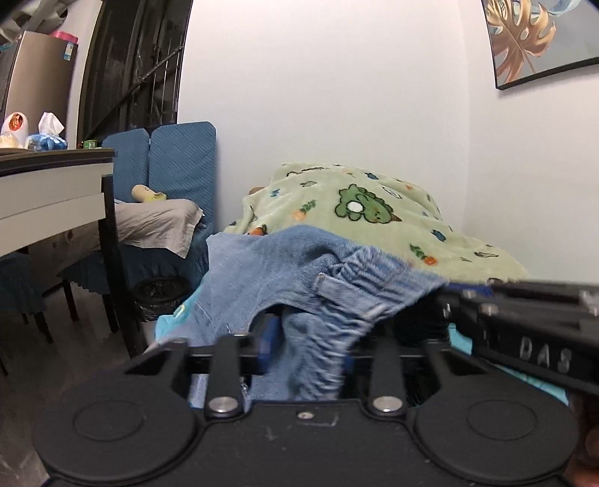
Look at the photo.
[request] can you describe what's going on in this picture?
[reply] a black gripper is up close to some blue denim with a frayed edge, and behind it there's a pale green blanket with cartoon dinosaurs and carrots on it. on the left there are blue covered chairs, a table with tissues on it and a dark door with bars. the walls are white, and part of a framed leaf picture shows at the top right.
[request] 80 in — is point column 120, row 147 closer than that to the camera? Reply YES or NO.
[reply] YES.
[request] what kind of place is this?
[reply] a room in a home
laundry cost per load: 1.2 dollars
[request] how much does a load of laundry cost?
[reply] it costs 1.2 dollars per load.
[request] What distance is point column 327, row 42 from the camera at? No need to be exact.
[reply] Around 40 in.
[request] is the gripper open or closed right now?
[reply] it looks open, with its two fingers apart and denim between them.
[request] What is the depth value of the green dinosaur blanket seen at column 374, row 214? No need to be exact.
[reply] Around 29 in.
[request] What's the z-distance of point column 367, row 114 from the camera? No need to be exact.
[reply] Around 44 in.
